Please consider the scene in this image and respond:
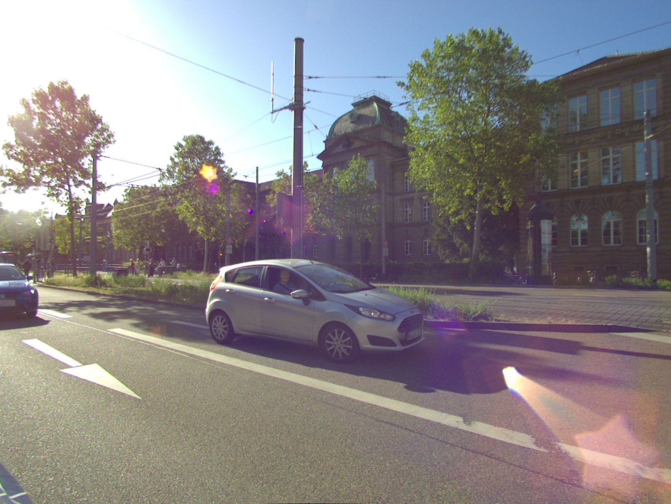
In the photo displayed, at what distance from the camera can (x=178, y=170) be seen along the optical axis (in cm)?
3506

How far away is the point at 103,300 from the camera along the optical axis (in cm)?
1598

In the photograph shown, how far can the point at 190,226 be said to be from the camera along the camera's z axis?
171 feet

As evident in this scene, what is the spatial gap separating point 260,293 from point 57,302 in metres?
13.2

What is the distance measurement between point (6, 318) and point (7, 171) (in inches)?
629

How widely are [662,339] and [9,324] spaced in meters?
13.8

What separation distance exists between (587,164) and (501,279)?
22.0 meters

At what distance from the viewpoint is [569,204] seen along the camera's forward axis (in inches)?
1389

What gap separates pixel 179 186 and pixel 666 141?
3604 centimetres

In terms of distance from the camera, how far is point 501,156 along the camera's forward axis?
26843 mm

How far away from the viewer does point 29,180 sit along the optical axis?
22.6 metres

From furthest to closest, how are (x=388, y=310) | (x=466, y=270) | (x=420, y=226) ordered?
(x=420, y=226) → (x=466, y=270) → (x=388, y=310)

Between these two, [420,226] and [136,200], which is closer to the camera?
[420,226]

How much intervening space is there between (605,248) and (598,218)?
2.35 metres

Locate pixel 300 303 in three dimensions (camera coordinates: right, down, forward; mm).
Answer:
(-520, 746, 6210)

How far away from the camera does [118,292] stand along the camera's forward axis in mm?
18883

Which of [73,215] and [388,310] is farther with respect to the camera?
[73,215]

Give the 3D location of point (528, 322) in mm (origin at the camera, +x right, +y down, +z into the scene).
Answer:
(3943, 1406, 8771)

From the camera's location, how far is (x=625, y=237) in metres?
32.8

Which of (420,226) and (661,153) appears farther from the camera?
(420,226)

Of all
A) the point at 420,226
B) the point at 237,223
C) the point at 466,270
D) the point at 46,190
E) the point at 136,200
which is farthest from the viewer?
the point at 136,200

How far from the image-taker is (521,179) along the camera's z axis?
2704 cm

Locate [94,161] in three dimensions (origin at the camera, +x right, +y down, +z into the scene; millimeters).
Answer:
(-13403, -4887, 22584)
